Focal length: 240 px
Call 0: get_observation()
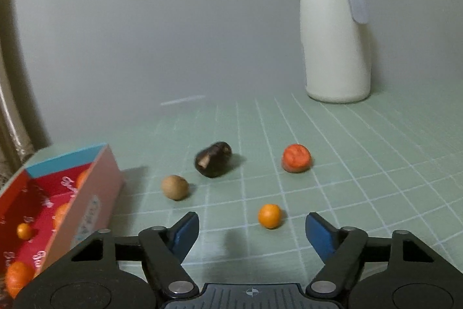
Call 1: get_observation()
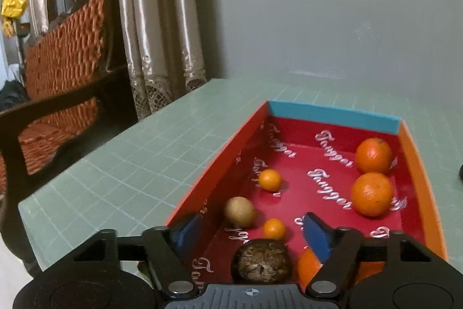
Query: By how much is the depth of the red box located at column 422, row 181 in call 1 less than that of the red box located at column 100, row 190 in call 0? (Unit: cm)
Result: 5.4 cm
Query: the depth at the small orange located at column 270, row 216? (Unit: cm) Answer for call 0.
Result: 18.8 cm
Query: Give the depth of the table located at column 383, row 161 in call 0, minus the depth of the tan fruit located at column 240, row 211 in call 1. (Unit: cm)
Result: 5.4 cm
